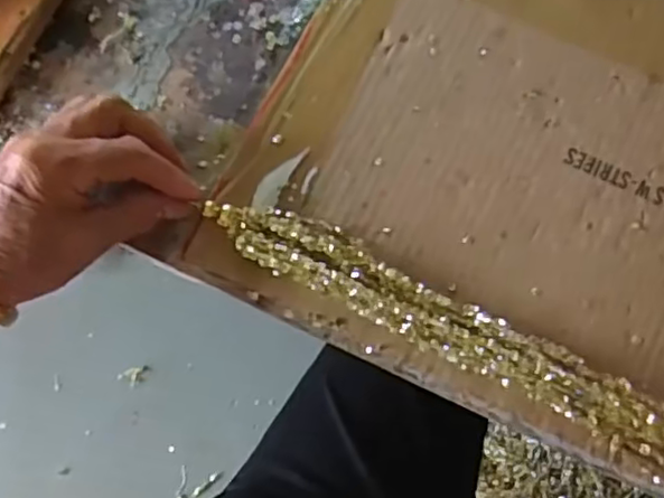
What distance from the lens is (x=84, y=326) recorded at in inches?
38.79

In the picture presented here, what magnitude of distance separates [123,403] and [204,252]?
64.8 cm

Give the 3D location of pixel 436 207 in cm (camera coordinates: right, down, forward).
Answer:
(5.7, -2.2, 37.4)

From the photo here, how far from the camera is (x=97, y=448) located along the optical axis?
0.956 m

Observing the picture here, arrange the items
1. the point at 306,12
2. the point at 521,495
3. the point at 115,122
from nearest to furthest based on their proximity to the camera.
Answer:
1. the point at 115,122
2. the point at 306,12
3. the point at 521,495

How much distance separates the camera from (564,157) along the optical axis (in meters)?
0.372

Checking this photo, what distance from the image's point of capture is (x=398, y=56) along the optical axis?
397 millimetres

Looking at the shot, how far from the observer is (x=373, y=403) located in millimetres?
459

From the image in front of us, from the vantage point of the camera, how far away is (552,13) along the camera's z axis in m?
0.392

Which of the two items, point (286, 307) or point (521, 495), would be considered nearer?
point (286, 307)

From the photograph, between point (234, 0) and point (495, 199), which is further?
point (234, 0)

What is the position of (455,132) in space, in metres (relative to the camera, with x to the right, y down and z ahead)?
(0.069, -0.064, 0.383)

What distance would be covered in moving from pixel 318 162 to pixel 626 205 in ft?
0.551

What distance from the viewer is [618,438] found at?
0.330m

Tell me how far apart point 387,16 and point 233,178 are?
0.127 metres

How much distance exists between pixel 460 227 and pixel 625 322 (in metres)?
0.099

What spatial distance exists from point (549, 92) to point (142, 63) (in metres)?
0.231

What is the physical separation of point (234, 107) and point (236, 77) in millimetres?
18

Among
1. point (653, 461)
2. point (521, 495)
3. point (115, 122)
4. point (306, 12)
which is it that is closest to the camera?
point (653, 461)

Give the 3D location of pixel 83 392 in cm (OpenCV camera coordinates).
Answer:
(-32.5, 19.2, 97.4)

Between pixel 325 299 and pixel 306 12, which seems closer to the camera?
pixel 325 299

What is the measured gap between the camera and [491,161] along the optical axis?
376 millimetres

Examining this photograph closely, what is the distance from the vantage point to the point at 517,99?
382 mm
